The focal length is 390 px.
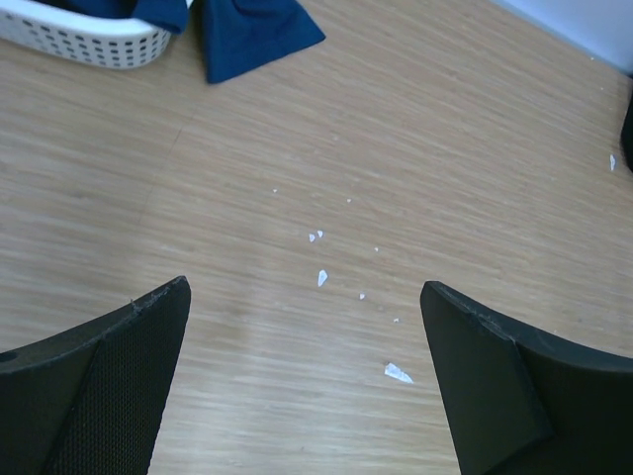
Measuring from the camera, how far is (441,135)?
486 millimetres

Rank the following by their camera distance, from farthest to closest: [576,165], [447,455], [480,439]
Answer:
[576,165] > [447,455] > [480,439]

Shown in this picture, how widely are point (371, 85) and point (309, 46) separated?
0.281 ft

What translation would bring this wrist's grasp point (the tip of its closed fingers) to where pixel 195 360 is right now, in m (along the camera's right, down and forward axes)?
(-0.100, 0.085, 0.180)

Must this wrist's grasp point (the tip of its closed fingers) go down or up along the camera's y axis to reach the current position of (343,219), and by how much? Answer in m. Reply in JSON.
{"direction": "up", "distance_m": 0.040}

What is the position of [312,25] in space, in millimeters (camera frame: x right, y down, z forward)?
(-6, -245, 441)

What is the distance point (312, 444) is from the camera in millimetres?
349

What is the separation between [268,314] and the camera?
0.36 m

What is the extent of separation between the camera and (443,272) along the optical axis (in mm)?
442

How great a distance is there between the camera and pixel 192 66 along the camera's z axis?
0.39 metres

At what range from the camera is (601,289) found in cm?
53.2

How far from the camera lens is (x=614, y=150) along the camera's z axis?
61.3 centimetres

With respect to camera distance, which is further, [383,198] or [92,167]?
[383,198]

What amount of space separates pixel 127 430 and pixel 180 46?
15.24 inches

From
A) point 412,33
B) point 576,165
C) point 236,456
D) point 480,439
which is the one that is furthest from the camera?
point 576,165

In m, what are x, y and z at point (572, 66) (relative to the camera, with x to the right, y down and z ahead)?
(0.412, -0.280, 0.621)

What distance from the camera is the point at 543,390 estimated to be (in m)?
0.07

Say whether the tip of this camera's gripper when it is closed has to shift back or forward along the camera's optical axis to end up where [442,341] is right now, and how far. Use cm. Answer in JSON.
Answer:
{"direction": "back", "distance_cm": 2.2}

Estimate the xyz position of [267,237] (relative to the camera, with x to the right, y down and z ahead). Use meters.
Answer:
(-0.048, -0.003, 0.376)

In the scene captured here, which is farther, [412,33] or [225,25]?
[412,33]

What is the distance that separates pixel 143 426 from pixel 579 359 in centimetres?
10.7

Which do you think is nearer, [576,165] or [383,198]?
[383,198]

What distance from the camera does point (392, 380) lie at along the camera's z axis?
390 mm

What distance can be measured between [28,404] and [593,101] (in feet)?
2.59

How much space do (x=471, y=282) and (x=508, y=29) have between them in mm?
407

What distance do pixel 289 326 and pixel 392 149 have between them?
0.23m

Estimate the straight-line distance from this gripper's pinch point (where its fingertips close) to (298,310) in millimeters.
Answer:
228
